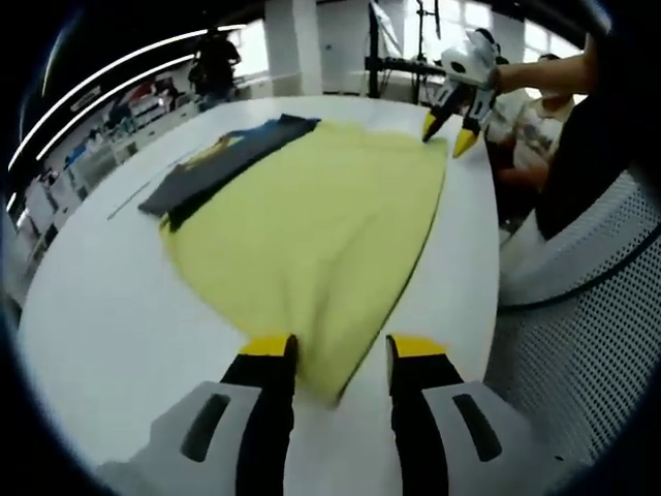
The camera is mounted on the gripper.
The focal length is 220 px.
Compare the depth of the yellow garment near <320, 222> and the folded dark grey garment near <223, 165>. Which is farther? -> The folded dark grey garment.
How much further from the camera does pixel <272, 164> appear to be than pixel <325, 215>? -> 7.6 cm.
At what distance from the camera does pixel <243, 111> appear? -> 59.7 cm.
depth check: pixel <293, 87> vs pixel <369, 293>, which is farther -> Pixel <293, 87>.
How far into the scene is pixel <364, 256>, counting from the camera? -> 16.2 cm.
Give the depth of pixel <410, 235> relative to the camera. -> 17.6 cm.
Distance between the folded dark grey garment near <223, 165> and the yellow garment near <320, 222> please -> 20.5 cm.
